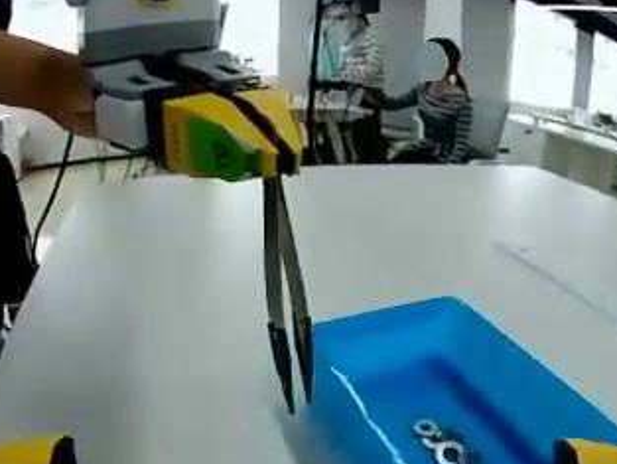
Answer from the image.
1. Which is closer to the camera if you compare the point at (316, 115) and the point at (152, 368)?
The point at (152, 368)
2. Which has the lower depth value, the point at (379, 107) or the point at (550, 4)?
The point at (379, 107)
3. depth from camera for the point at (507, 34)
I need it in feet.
Around 12.8 feet
